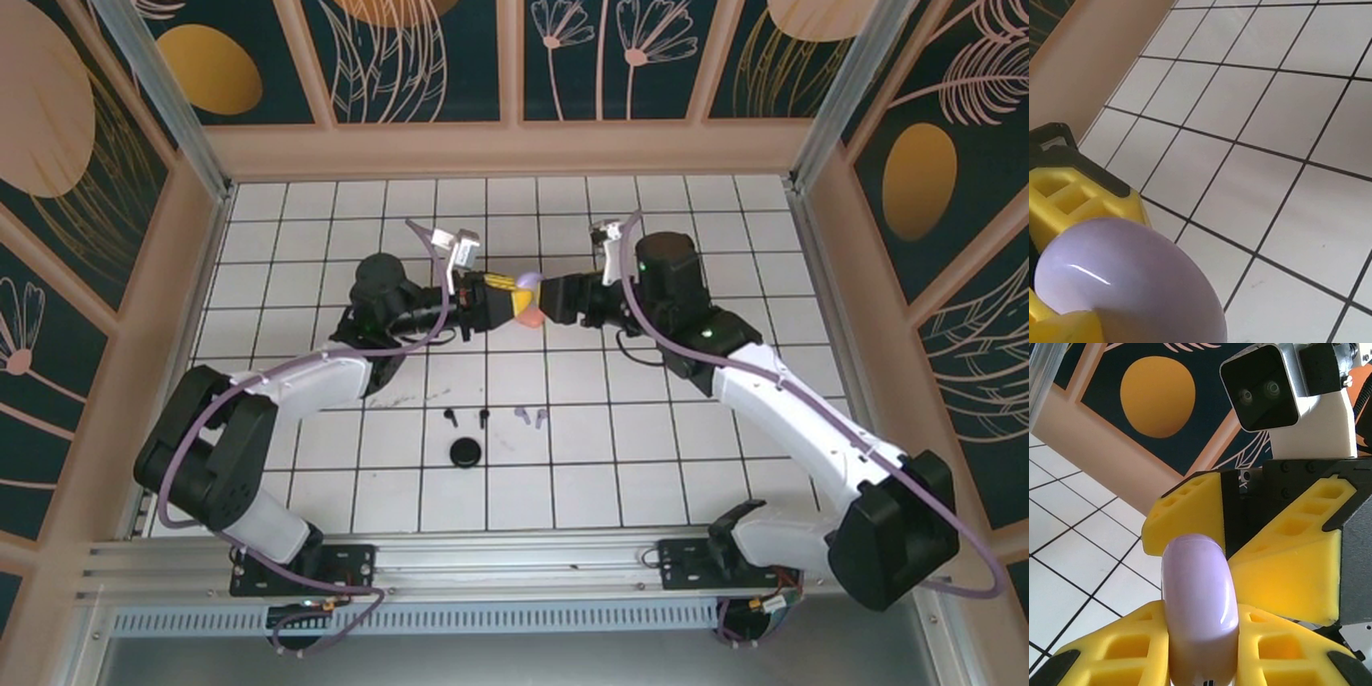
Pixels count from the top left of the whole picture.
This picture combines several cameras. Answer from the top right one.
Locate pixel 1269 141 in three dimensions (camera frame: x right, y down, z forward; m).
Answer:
(0.073, -0.031, 0.465)

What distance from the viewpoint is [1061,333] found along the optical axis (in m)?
0.08

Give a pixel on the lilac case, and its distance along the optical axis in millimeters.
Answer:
(1130, 310), 88 millimeters

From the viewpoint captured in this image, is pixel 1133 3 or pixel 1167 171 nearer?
pixel 1167 171

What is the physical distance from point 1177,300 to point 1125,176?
0.51m

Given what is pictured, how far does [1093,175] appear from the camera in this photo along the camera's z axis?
147 mm

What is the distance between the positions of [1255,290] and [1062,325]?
12.61 inches

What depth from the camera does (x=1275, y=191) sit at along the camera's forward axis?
1.401 feet

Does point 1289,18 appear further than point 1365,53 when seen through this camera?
Yes

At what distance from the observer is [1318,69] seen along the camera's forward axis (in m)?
0.47

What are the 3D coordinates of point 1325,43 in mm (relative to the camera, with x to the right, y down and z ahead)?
(140, -142, 486)

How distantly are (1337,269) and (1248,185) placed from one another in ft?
0.44

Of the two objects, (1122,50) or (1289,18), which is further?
(1122,50)

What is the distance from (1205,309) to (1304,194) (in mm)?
327

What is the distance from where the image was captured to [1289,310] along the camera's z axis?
35.8cm

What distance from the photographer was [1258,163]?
459 mm

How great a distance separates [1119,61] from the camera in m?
0.79

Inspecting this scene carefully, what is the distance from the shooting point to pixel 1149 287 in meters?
0.09
